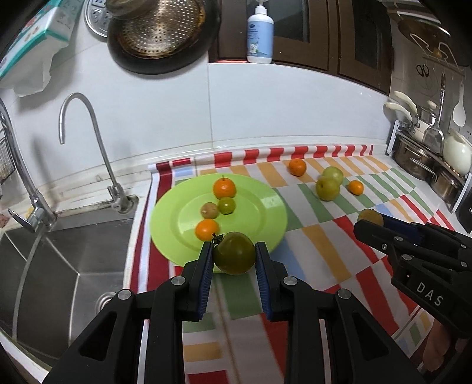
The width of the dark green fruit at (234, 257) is 26 mm.
